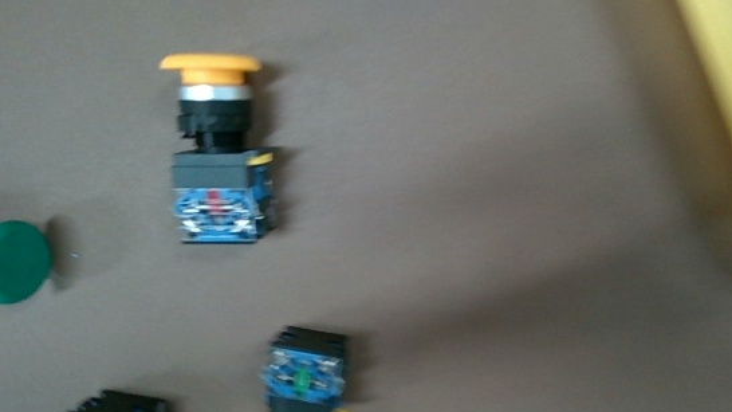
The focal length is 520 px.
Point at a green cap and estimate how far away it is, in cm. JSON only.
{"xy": [24, 252], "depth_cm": 23.6}
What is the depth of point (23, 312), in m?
0.259
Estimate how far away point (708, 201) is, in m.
0.247
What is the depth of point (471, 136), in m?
0.243
